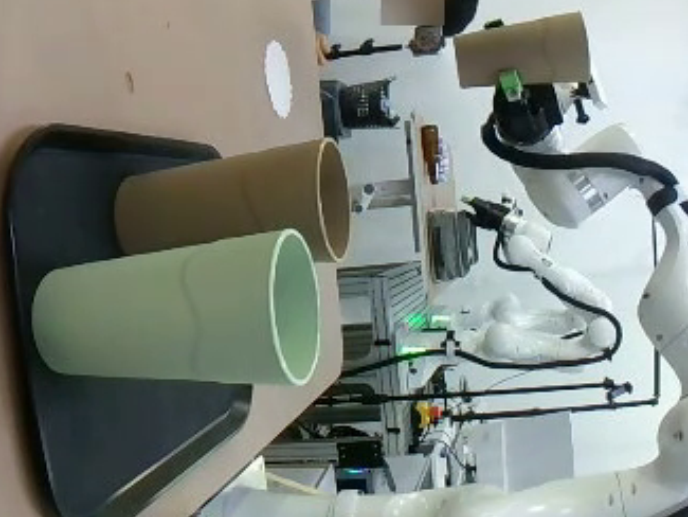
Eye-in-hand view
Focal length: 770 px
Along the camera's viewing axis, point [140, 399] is 56 cm out.
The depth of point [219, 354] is 40 cm.
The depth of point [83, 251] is 50 cm.
